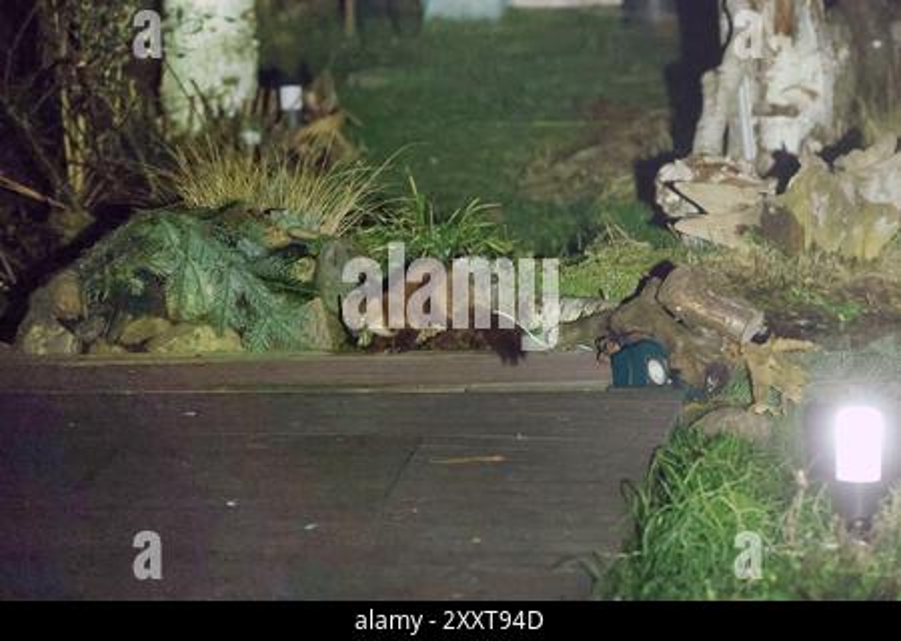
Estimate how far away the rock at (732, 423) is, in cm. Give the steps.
Opposite edges: (694, 422), (772, 431)
Physical span ≈ 32.4 cm
Apparent span = sqrt((772 - 694)^2 + (431 - 422)^2) = 79 px
Focal length ≈ 1660 px
Distance = focal length * physical span / apparent span = 1660 * 32.4 / 79 = 680.8 cm
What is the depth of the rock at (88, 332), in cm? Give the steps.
Opposite edges: (74, 329), (106, 329)
Physical span ≈ 16.6 cm
Apparent span = 106 - 74 = 32 px
Distance = focal length * physical span / apparent span = 1660 * 16.6 / 32 = 861.1 cm
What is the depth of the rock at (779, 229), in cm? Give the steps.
Opposite edges: (762, 213), (803, 248)
Physical span ≈ 29.1 cm
Apparent span = sqrt((803 - 762)^2 + (248 - 213)^2) = 54 px
Distance = focal length * physical span / apparent span = 1660 * 29.1 / 54 = 894.6 cm
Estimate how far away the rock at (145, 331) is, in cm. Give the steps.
Opposite edges: (120, 343), (167, 320)
Physical span ≈ 27.3 cm
Apparent span = sqrt((167 - 120)^2 + (343 - 320)^2) = 52 px
Distance = focal length * physical span / apparent span = 1660 * 27.3 / 52 = 871.5 cm
